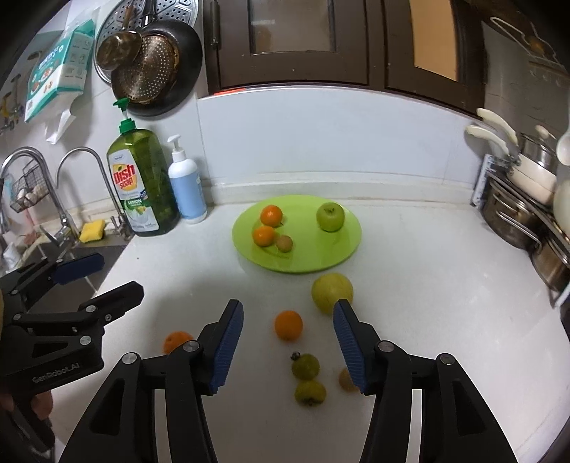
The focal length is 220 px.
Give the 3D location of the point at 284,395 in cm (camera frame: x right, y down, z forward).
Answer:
(-0.4, 15.2, 18.5)

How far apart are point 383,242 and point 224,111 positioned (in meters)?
0.398

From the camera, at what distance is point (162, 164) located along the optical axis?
36.6cm

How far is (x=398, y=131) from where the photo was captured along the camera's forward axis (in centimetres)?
39.1

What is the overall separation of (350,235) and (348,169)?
188 millimetres

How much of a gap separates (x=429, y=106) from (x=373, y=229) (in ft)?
1.063

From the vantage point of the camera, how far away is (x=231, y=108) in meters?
0.367

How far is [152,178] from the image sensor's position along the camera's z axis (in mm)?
342

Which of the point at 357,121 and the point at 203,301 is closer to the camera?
the point at 203,301

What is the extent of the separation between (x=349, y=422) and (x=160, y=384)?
0.616ft

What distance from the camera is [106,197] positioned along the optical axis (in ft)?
1.540

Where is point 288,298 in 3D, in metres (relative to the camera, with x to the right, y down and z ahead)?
(0.001, 0.070, 0.284)

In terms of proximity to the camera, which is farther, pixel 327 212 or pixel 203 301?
pixel 327 212

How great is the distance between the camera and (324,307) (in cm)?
24.4

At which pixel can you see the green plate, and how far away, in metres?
(321, 264), 0.309 metres

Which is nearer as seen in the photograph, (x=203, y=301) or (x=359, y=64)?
(x=203, y=301)

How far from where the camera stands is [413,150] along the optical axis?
0.417 meters

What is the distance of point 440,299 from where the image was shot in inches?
10.22
